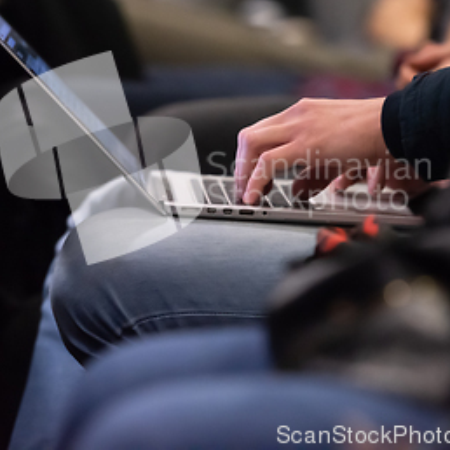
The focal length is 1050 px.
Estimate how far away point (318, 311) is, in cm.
65.5
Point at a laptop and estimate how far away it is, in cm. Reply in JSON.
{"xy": [194, 185], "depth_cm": 96.6}
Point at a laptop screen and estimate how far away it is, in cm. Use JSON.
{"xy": [58, 89], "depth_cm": 93.5}
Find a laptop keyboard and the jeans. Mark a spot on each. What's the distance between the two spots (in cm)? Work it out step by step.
Laptop keyboard: at (229, 192), depth ≈ 91.5 cm
Jeans: at (170, 279), depth ≈ 85.0 cm
Offset in the image plane ≈ 8.4 cm
Depth offset = 91.5 − 85.0 = 6.5 cm
Total distance = √(offset in the image plane² + depth offset²) = √(8.4² + 6.5²) = 10.6 cm
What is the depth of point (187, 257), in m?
0.870
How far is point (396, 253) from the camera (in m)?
0.653
